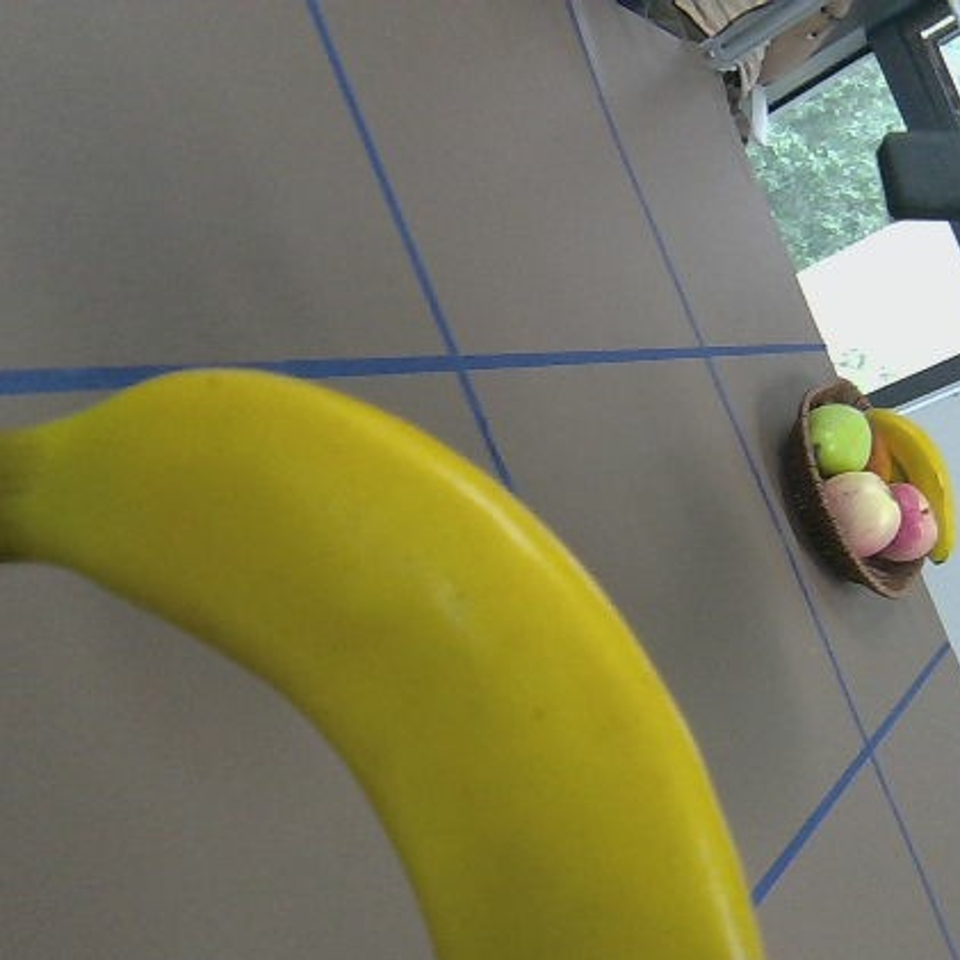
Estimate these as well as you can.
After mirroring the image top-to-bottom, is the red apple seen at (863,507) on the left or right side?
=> right
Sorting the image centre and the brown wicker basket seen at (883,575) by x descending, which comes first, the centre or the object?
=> the object
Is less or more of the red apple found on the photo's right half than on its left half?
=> more
